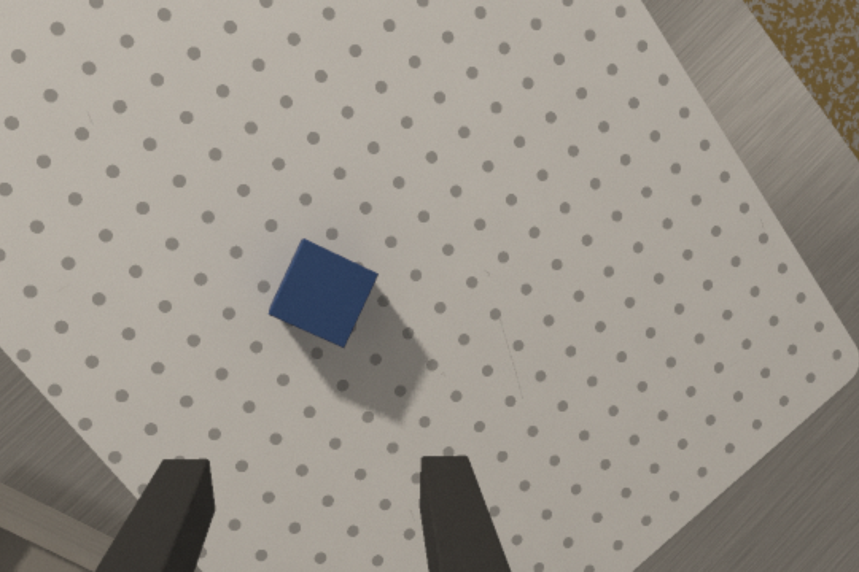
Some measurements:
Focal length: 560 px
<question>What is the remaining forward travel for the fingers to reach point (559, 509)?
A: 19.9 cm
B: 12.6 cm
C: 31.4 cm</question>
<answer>B</answer>
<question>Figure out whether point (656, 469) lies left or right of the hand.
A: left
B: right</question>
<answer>B</answer>
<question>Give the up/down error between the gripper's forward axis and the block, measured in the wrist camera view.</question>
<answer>0.2 cm up</answer>
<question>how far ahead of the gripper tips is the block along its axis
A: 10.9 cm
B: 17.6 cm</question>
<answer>A</answer>
